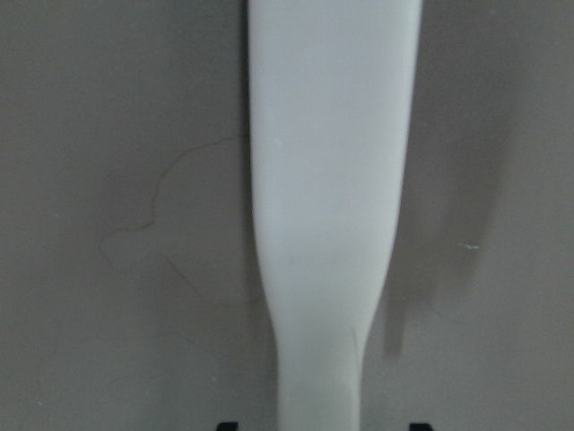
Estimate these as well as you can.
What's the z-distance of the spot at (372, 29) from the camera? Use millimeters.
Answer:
134
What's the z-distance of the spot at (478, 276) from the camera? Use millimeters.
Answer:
171
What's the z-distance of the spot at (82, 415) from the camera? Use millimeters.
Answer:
188
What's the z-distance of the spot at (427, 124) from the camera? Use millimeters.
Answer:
153
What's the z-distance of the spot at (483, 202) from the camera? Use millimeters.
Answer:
162
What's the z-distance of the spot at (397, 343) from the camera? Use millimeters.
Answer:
180
